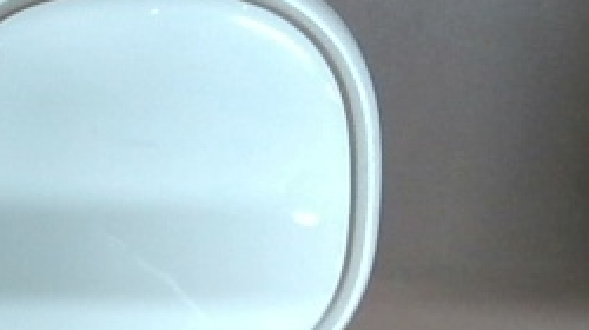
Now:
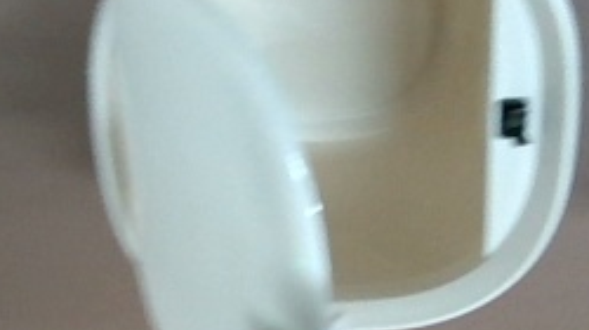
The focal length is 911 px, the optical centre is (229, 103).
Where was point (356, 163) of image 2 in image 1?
hidden
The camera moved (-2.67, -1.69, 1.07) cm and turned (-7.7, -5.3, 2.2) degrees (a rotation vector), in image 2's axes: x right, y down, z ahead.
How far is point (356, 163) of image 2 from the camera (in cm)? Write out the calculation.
Same point in image 1: hidden, so can't triangulate
Depth ≈ 38.6 cm
